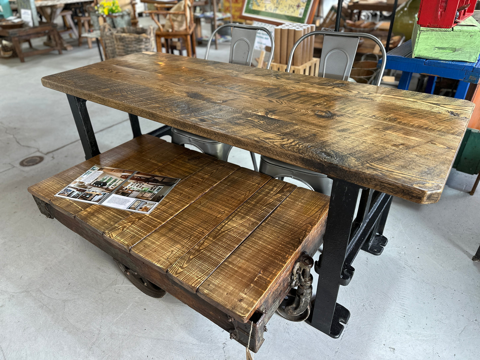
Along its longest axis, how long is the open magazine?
Approx. 0.45 m.

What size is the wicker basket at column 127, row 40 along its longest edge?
Approx. 0.50 m.

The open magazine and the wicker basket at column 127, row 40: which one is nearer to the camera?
The open magazine.

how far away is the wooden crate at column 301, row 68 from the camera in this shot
Approx. 2.79 m.

